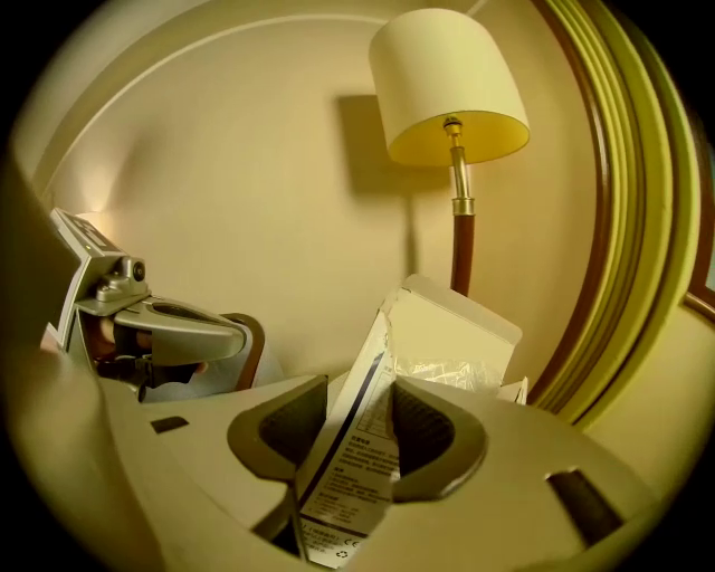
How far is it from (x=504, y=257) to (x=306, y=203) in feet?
2.798

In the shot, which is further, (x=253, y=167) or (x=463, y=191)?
(x=253, y=167)

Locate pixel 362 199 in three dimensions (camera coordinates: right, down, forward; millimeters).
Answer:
(14, -352, 610)

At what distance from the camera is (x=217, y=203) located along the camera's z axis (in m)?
0.487

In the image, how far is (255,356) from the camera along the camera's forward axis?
0.440 metres

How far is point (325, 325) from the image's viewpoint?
0.769 meters

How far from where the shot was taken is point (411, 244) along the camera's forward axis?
72.0 cm

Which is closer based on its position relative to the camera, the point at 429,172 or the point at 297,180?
the point at 297,180

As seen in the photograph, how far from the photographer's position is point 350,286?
2.386 ft

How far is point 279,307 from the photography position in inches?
27.14

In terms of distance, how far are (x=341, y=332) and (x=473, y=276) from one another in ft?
2.465

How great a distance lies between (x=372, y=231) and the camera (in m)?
0.665

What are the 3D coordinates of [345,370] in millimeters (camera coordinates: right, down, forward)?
(-75, 461, 903)

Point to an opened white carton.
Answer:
[429,336]

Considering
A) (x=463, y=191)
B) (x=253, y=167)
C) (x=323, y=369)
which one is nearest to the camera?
(x=463, y=191)

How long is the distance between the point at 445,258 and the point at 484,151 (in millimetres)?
502

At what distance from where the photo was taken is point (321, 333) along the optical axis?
0.779 meters

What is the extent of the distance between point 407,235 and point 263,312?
28.20 inches
